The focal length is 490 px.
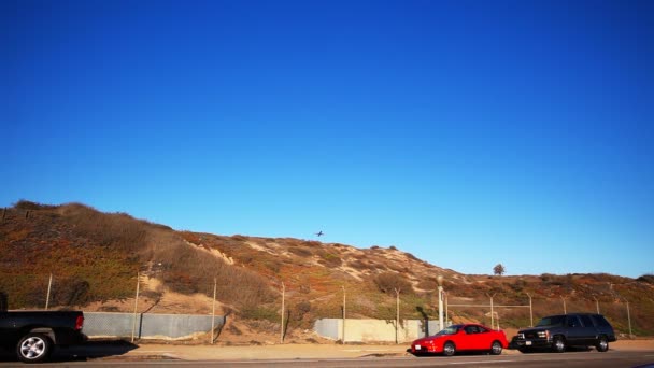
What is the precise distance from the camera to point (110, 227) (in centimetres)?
3741

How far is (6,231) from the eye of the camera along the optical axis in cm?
3394

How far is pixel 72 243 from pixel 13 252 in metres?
3.78

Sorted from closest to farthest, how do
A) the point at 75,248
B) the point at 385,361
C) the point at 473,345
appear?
1. the point at 385,361
2. the point at 473,345
3. the point at 75,248

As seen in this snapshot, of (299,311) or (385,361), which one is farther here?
(299,311)

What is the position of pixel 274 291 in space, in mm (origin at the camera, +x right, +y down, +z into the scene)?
(-3581, 7347, 33406)

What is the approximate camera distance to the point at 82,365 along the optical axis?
43.2 ft

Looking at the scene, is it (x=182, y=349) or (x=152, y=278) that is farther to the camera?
(x=152, y=278)

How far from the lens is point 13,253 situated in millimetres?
30641

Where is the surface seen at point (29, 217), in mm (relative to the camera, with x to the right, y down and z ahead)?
(-22671, 2583, 37094)

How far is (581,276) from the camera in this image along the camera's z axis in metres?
65.9

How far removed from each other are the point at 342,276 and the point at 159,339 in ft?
79.6

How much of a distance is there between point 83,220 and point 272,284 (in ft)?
52.8

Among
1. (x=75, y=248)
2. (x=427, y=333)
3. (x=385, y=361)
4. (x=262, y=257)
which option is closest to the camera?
(x=385, y=361)

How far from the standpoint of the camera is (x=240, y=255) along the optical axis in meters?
44.4

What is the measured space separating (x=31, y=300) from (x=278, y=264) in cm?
2219

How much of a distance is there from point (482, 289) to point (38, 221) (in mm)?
43231

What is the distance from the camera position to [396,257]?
2672 inches

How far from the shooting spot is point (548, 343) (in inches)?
866

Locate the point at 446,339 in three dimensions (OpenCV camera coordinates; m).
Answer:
(5.10, 6.61, 20.70)

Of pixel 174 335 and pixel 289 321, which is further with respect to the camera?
pixel 289 321

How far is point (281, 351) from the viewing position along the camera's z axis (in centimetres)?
2038

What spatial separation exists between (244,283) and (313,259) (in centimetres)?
1867
